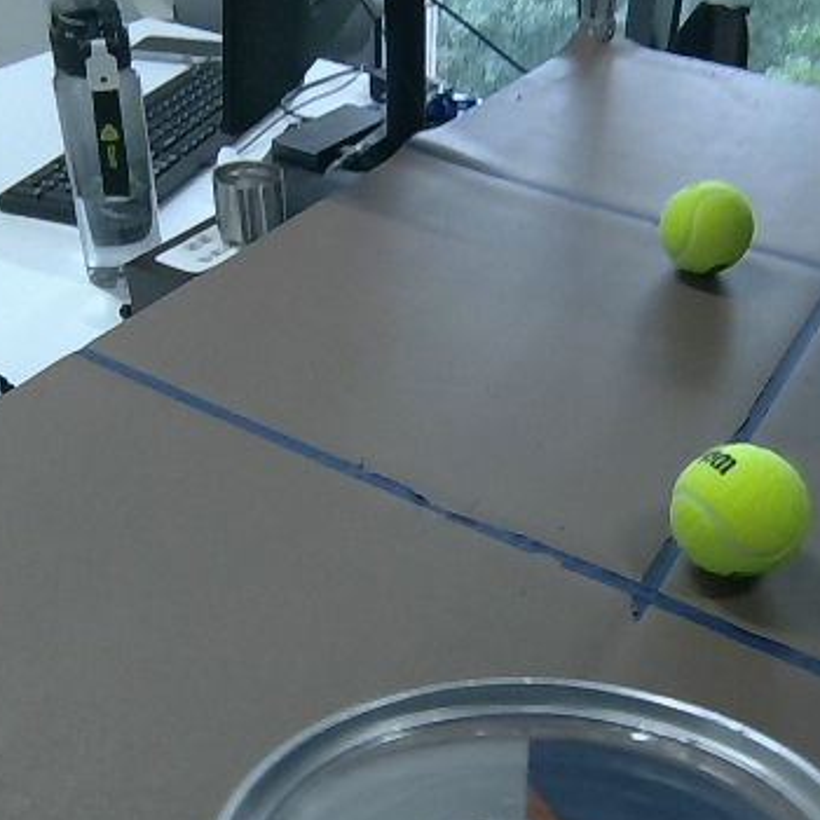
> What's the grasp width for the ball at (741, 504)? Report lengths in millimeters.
67 millimeters
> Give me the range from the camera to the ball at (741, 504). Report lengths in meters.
0.529 meters
